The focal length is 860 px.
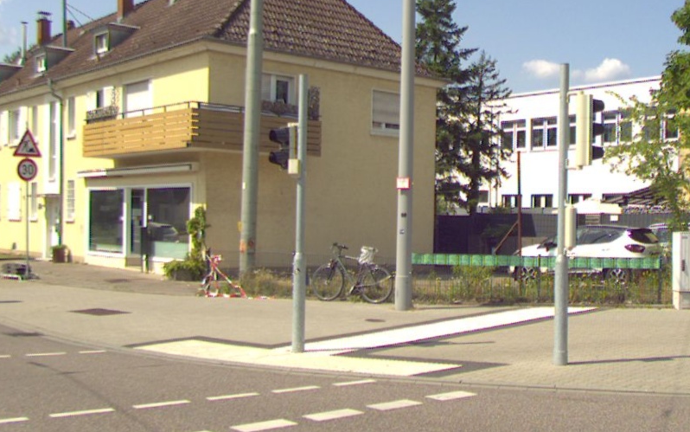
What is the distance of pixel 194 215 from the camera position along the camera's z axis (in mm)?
24093

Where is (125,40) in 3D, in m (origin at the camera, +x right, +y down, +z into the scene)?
(-7.72, -5.98, 31.14)

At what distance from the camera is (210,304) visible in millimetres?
16619

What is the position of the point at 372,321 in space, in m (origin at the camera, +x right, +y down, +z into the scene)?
(0.45, 1.64, 13.89)

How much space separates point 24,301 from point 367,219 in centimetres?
1207

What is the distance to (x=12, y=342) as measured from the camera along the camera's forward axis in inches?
482

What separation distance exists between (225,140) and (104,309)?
7734 mm

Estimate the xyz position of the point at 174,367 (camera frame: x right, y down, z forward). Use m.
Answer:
(-1.94, 1.66, 9.93)

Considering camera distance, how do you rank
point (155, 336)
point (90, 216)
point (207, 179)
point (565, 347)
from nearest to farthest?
point (565, 347) → point (155, 336) → point (207, 179) → point (90, 216)

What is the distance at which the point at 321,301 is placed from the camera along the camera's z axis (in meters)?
17.0

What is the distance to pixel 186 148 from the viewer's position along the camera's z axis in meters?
23.3

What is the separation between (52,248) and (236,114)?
11263mm

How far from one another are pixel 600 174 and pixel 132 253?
3575 cm

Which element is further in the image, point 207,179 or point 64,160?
point 64,160

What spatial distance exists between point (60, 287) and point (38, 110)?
14708mm

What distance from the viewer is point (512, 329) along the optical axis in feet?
42.0

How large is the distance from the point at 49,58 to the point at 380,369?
30108 millimetres

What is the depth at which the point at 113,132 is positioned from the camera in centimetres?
2606

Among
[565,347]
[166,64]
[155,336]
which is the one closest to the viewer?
[565,347]

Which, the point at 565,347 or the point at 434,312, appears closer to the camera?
the point at 565,347

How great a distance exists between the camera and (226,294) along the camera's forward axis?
18.4 metres

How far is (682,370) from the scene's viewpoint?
9.48m

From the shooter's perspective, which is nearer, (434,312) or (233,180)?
(434,312)
